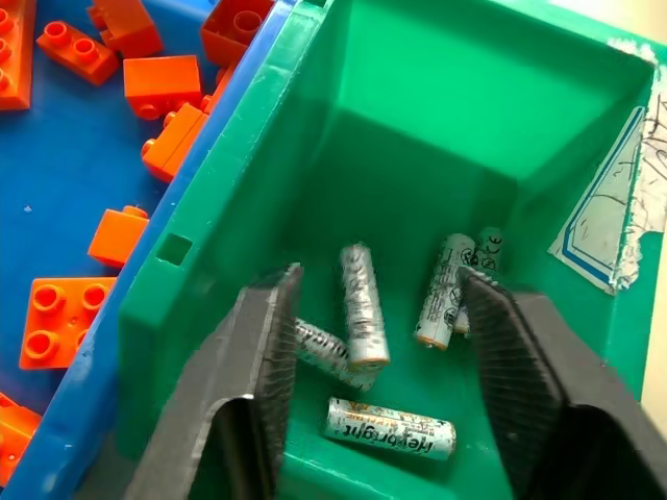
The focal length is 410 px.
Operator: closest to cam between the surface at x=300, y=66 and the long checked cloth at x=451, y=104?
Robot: not visible
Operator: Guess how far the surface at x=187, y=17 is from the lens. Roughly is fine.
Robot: 21 cm
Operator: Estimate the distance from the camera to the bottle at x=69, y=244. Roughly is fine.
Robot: can't see any bottle
